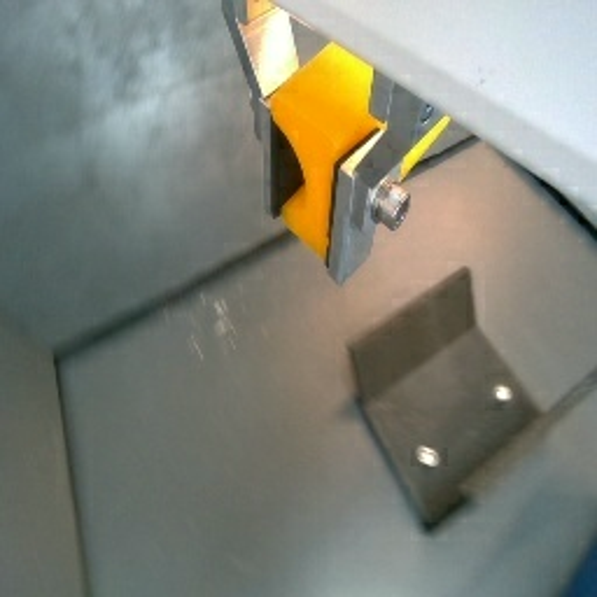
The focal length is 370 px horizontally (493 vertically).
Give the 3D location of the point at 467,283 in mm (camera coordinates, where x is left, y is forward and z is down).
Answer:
(-145, 300, -11)

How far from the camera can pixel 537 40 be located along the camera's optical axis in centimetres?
5.8

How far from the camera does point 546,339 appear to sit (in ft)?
1.029

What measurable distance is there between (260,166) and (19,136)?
0.617 ft

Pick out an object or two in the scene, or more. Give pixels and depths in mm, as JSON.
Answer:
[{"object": "fixture", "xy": [437, 385], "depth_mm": 286}]

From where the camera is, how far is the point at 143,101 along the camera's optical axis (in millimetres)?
301

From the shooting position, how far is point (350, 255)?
0.129m

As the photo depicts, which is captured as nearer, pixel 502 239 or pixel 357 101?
pixel 357 101

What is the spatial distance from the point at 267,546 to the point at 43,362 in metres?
0.201

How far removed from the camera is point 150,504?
252 millimetres

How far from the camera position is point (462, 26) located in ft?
0.208

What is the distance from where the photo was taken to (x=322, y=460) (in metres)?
0.267

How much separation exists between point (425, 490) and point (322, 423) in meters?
0.080

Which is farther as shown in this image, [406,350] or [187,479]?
[406,350]

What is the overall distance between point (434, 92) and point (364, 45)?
0.68 inches

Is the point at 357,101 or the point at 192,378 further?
the point at 192,378

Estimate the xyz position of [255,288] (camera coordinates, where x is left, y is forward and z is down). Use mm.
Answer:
(33, 334, -9)

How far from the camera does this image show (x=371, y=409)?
0.277 m
